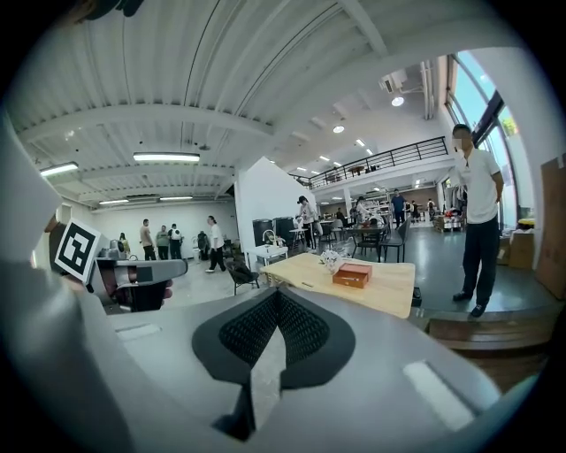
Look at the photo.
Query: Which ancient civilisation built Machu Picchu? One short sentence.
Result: Machu Picchu was built by the Inca.
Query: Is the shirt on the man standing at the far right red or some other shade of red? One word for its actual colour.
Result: White
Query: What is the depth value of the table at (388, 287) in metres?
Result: 0.69 m
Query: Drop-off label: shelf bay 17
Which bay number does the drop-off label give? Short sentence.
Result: The label gives bay 17.
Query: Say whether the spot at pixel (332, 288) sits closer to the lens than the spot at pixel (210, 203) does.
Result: yes
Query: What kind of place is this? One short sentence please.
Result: It's a large, open indoor workspace with white walls and a mezzanine.
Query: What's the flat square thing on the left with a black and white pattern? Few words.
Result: A printed fiducial marker
